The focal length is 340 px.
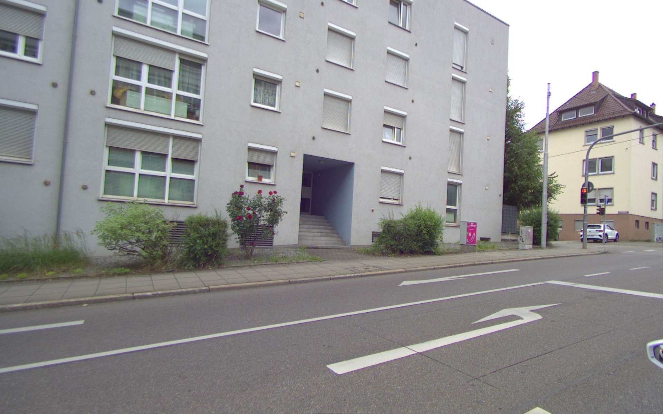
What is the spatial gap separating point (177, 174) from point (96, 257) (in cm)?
338

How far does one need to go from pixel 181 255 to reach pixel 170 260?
1.06 feet

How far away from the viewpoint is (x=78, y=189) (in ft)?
32.9

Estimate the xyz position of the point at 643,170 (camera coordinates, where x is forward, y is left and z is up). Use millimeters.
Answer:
(33058, -30092, 3641)

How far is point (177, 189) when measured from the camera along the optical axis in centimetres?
1157

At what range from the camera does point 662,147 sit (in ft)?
117

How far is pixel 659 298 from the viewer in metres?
6.32

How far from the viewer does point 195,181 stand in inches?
463

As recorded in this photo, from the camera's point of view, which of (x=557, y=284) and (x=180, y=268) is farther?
(x=180, y=268)

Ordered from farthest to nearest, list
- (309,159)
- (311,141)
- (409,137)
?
1. (409,137)
2. (309,159)
3. (311,141)

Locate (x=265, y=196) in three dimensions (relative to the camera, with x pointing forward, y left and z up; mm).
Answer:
(10598, 2126, 389)

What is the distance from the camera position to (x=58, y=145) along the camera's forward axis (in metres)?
9.77

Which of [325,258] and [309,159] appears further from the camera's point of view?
[309,159]

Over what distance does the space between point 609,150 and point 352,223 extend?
31.2 metres

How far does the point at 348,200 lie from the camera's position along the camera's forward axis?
49.4 ft

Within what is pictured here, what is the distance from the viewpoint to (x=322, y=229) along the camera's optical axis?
15.6m

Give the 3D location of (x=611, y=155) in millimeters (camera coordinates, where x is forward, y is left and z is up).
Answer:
(32083, -26213, 4940)

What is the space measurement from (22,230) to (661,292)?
15321 mm

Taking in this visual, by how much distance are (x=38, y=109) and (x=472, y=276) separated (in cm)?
1265

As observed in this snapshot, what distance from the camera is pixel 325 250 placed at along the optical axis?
12932 millimetres

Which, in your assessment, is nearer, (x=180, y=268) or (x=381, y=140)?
(x=180, y=268)

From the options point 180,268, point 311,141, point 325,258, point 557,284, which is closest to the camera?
point 557,284

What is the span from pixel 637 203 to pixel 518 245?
82.2ft
